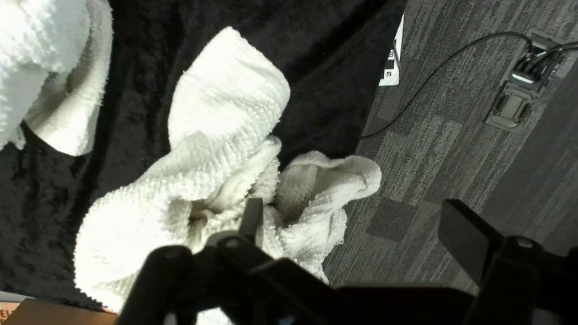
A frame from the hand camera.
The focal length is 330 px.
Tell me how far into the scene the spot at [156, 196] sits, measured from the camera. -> It's about 182 millimeters away.
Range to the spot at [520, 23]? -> The camera is 1071 millimeters from the spot at [520, 23].
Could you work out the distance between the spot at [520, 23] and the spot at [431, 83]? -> Approximately 322 millimeters.
